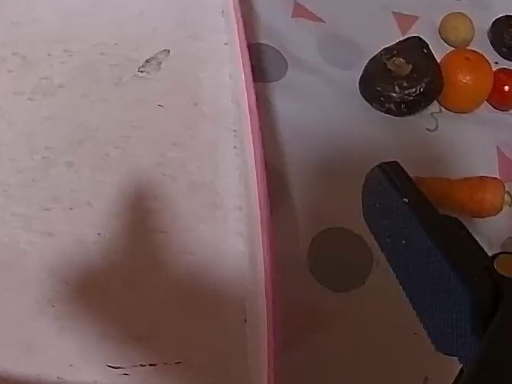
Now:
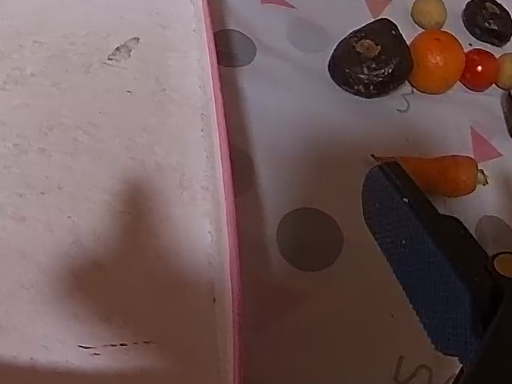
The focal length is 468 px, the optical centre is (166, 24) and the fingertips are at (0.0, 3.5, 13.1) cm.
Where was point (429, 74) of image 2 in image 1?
[458, 93]
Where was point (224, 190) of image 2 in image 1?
[259, 209]
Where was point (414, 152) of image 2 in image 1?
[442, 173]
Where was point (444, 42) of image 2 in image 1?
[473, 62]
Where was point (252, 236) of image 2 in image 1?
[283, 255]
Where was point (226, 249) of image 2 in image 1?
[260, 270]
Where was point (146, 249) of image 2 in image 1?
[177, 267]
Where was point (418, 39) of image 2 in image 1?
[448, 57]
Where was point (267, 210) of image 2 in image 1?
[299, 229]
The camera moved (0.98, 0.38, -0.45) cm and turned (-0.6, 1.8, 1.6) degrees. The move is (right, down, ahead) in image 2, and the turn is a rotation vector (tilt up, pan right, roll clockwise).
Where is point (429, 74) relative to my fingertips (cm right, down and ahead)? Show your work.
Same point in image 1: (458, 93)
Lens distortion: too large to triangulate
Estimated depth ≈ 23.8 cm
Right of the camera ≈ 15.2 cm
Down from the camera ≈ 2.9 cm
From the fingertips = (right, down, depth) - fingertips = (15.2, 2.9, 23.8) - (0.0, 3.5, 13.1) = (15.2, -0.6, 10.7) cm
Between the fingers? no
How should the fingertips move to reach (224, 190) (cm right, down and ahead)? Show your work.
Same point in image 1: (259, 209)
Lens distortion: too large to triangulate
Estimated depth ≈ 16.5 cm
Right of the camera ≈ 2.2 cm
Down from the camera ≈ 6.2 cm
From the fingertips = (right, down, depth) - fingertips = (2.2, 6.2, 16.5) - (0.0, 3.5, 13.1) = (2.2, 2.7, 3.4) cm
Between the fingers? no
